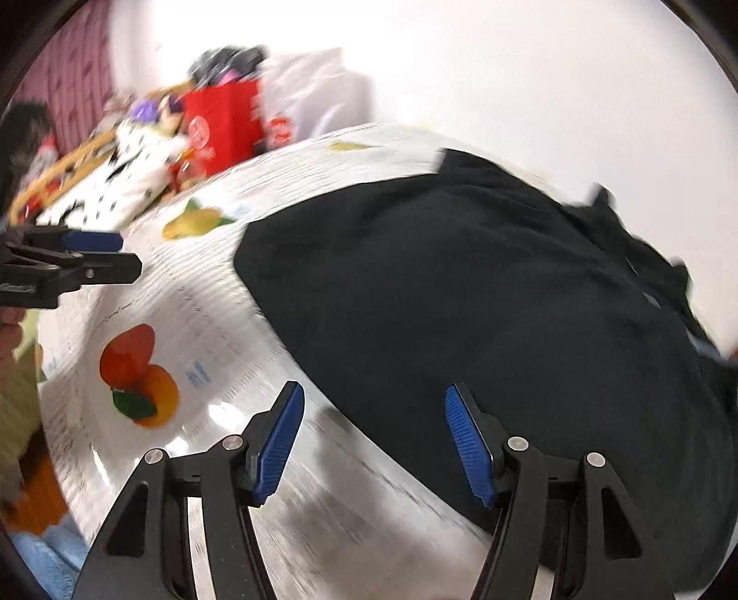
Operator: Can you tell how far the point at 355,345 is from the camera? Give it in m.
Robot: Looks like 0.140 m.
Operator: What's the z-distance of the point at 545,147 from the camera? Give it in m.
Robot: Roughly 0.332 m from the viewpoint.
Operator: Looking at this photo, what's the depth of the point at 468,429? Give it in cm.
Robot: It's about 8.6 cm away.
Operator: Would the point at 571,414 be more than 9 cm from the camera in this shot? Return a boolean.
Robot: true
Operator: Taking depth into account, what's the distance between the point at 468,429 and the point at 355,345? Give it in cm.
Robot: roughly 7.1 cm
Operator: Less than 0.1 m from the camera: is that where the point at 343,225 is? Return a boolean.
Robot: false
